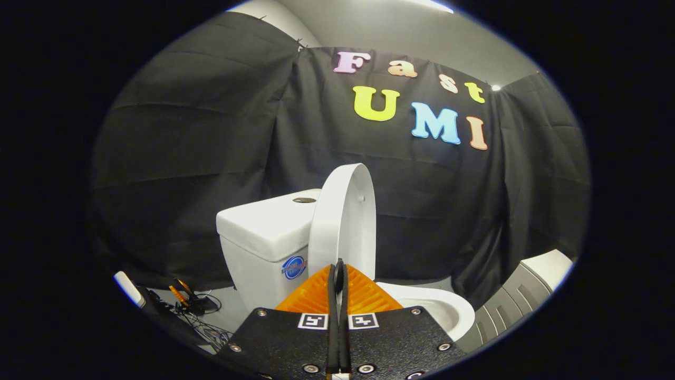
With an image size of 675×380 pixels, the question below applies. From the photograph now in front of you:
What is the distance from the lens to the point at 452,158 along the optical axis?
978 millimetres

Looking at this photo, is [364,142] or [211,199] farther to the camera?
[364,142]

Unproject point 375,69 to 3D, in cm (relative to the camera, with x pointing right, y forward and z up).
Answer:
(24.7, 96.6, 113.1)

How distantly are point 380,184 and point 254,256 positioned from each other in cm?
91.5

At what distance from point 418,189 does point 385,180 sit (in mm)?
221

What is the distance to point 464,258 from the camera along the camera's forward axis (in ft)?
3.37

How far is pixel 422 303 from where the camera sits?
39.0 centimetres

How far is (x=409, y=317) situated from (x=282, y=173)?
103.6 cm

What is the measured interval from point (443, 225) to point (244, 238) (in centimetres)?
116.8

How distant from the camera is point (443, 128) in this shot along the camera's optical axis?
972mm

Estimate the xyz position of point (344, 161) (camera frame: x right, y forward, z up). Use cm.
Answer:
(0.5, 101.5, 24.5)

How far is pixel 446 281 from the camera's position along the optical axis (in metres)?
1.00

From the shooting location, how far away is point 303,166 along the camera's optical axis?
102.0 cm

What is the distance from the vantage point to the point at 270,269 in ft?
0.56

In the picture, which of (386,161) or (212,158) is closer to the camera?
(212,158)

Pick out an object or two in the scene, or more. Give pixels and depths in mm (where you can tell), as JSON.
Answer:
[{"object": "round flush button", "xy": [305, 200]}, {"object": "white tank", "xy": [264, 231], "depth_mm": 170}]

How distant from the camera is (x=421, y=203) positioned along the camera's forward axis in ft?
3.31

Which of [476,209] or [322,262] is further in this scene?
[476,209]
